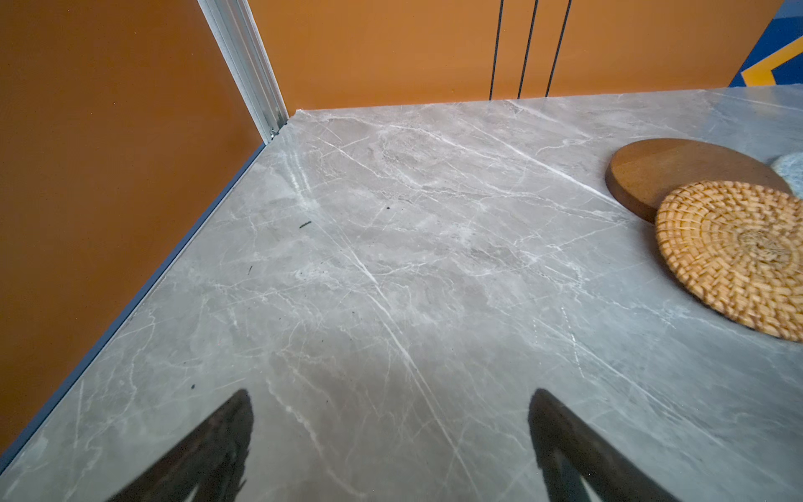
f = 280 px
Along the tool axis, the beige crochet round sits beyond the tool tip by 4 inches.
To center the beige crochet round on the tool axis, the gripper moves 8 inches right and 0 inches up.
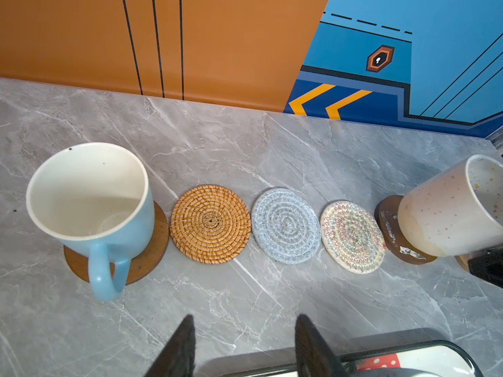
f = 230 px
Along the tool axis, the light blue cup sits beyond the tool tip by 6 inches.
